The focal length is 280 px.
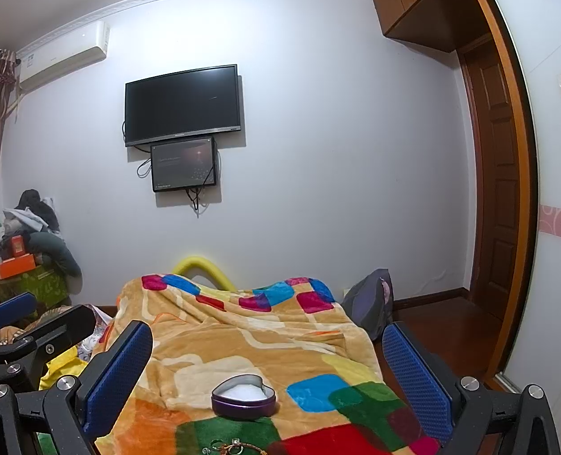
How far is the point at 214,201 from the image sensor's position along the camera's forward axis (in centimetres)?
163.3

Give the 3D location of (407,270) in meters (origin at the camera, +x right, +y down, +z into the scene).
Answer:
(0.925, 0.298, 1.833)

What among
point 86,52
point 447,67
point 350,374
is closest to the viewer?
point 350,374

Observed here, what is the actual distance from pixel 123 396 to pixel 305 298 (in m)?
0.897

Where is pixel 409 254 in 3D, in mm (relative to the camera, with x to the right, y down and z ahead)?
(929, 177, 1817)

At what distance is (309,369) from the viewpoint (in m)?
0.478

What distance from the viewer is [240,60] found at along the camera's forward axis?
1.526 metres

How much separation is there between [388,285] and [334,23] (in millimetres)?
1817

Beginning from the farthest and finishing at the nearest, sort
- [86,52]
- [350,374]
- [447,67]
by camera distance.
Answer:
[447,67], [86,52], [350,374]

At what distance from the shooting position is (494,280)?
154.5cm

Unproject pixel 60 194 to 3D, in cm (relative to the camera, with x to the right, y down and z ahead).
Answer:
(-155.2, -27.4, 149.9)

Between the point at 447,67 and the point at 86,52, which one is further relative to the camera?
the point at 447,67

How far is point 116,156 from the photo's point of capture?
1523mm

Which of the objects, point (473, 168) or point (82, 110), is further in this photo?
point (473, 168)

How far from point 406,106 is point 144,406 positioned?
2.084 m

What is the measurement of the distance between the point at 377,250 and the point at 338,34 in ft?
5.069

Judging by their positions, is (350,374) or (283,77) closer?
(350,374)

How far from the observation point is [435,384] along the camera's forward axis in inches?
2.79

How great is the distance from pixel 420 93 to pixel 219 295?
189.3 centimetres

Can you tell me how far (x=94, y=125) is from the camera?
147.2 cm

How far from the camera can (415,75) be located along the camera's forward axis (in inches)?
64.76

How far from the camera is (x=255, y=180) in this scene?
164.0 cm

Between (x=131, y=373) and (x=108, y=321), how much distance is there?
3.837 ft
